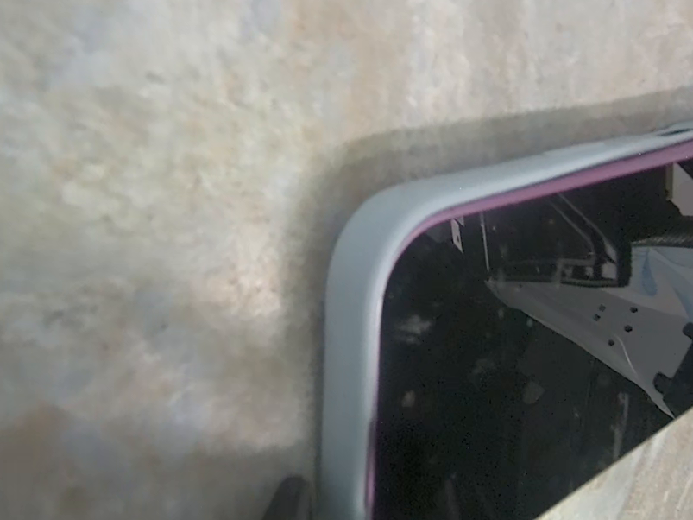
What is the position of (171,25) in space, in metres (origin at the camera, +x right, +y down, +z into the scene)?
(-0.021, -0.026, 0.067)

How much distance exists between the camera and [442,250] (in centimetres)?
8.7

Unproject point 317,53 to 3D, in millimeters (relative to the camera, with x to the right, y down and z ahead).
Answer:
(-4, -27, 79)

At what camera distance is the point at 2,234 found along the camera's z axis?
64 millimetres

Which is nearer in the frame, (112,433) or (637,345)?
(112,433)

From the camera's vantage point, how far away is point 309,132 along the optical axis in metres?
0.082

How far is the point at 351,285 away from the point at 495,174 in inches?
1.20

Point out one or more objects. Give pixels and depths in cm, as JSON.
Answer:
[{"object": "grey phone case", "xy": [345, 362], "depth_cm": 8.9}]

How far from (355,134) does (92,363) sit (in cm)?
4.5

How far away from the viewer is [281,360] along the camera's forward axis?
92 millimetres

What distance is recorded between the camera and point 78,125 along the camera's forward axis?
0.065 m

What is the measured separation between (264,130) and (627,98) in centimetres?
9.5

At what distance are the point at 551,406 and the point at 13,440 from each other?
91 mm

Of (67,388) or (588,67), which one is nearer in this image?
(67,388)

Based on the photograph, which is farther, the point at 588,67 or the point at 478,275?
the point at 588,67

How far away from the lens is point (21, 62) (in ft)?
0.196

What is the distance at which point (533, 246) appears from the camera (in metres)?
0.099

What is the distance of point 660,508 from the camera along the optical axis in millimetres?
218
